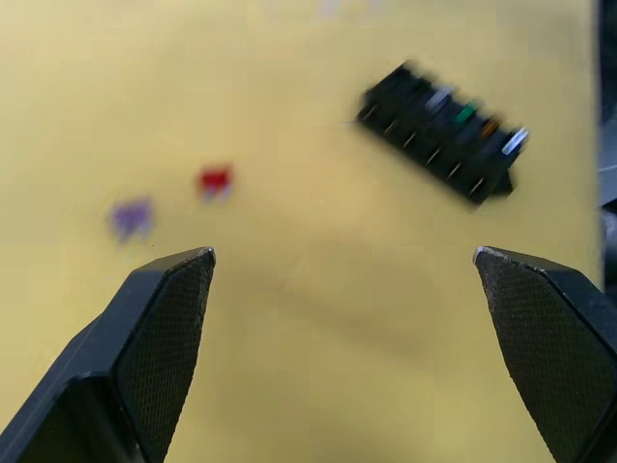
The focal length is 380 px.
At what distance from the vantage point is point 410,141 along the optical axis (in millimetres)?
226

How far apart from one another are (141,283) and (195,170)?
6.12 inches

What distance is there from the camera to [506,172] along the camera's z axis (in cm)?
21.9

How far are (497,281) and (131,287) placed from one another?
82 millimetres

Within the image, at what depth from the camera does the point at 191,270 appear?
8.5 centimetres

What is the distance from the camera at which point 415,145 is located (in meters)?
0.226

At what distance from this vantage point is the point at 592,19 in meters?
0.342

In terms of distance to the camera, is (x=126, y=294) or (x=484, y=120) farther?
(x=484, y=120)

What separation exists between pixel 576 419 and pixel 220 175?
19.1 cm

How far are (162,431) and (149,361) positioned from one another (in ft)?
0.050

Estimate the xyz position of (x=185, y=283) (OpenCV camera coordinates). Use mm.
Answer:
(-26, 11, 81)

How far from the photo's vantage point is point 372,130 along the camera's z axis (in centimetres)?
24.1

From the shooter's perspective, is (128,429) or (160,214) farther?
(160,214)

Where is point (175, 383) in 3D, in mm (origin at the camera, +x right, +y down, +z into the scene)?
(-26, 30, 76)

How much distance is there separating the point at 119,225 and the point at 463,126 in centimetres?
19.5

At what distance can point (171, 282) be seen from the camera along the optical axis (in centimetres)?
7.4

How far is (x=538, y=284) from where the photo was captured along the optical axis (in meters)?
0.075

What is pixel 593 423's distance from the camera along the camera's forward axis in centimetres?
6.1

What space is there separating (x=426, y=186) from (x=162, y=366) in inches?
7.78

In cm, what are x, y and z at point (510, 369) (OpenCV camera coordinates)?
(4.6, 3.1, 8.6)

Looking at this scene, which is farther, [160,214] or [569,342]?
[160,214]
